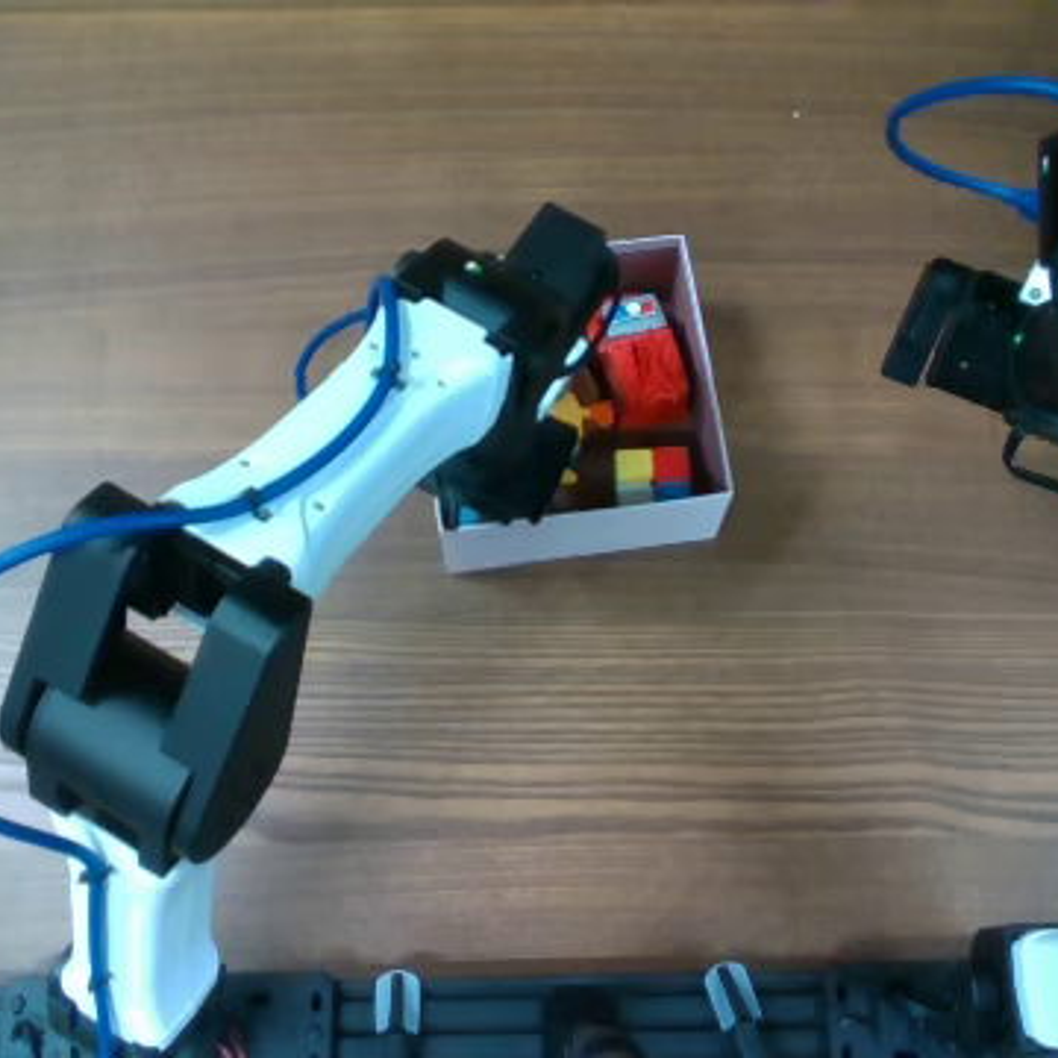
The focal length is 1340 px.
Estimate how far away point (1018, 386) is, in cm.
66.5
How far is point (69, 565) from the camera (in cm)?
47.4
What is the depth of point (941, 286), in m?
0.72
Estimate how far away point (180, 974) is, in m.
0.65
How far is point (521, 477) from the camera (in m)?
0.79
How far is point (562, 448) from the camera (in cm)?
79.2
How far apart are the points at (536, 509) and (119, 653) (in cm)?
31.9
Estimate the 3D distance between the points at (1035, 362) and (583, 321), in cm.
23.0
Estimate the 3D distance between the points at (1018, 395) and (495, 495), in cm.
29.0
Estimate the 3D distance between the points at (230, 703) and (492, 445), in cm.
28.2
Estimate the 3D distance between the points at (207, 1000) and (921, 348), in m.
0.51
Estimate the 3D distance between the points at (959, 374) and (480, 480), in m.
0.27
